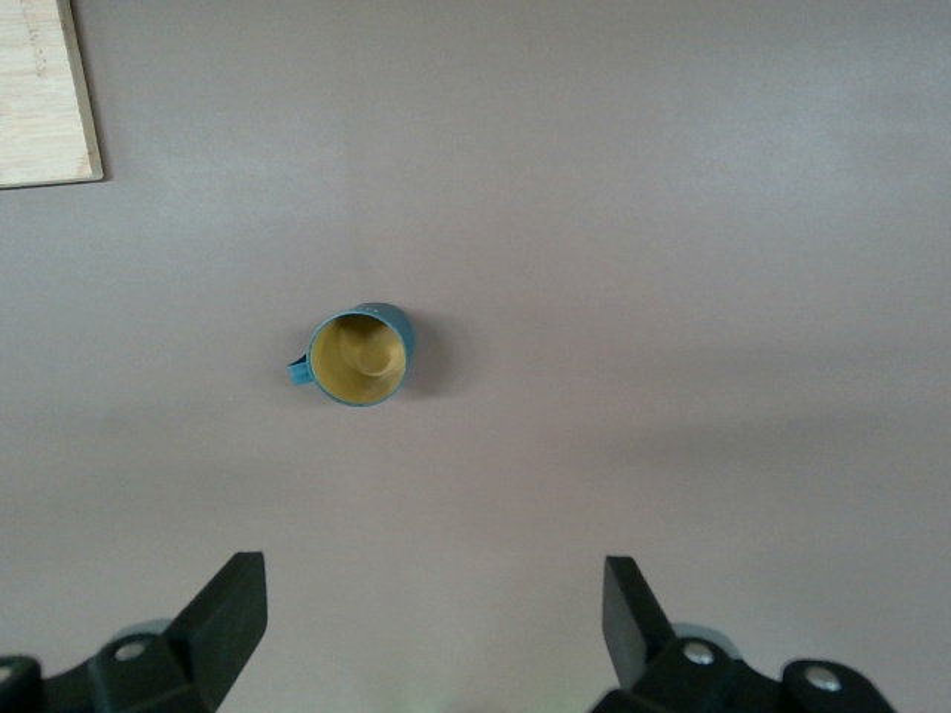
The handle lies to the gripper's left.
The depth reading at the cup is 57 cm.
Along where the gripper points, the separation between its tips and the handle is 33 cm.
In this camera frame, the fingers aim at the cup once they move up.
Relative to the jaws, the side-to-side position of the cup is 10 cm left.
